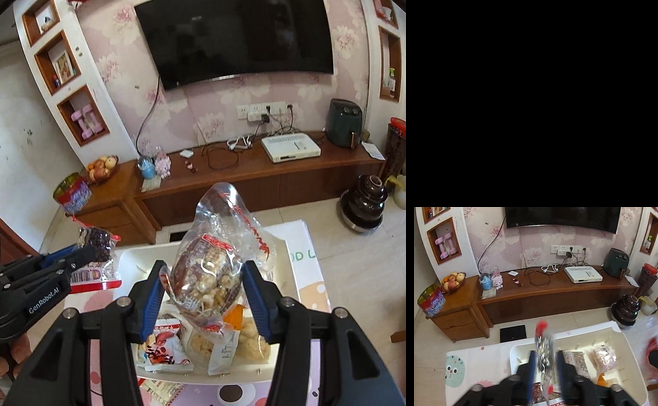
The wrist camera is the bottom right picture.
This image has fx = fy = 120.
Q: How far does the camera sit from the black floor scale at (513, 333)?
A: 1.129 metres
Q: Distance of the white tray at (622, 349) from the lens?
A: 0.268 metres
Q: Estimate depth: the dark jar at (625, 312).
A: 0.995 metres
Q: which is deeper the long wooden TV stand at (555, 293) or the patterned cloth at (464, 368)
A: the long wooden TV stand
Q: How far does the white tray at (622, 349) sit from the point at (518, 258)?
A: 1.119 metres
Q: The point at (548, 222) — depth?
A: 0.860 metres
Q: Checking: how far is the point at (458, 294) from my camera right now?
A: 0.851 metres
